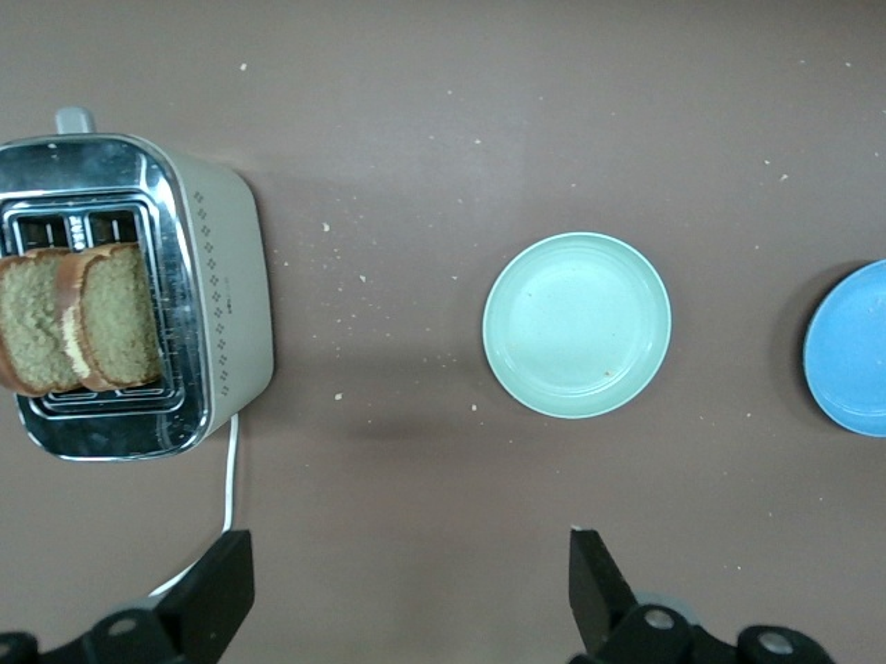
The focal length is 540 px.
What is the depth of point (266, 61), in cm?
53.8
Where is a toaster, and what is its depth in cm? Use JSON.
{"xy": [80, 187], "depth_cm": 38.3}
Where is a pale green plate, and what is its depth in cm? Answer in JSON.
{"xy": [576, 317], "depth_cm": 57.9}
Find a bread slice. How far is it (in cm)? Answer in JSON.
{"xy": [105, 311], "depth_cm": 37.5}
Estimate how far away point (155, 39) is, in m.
0.534
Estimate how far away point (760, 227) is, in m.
0.568
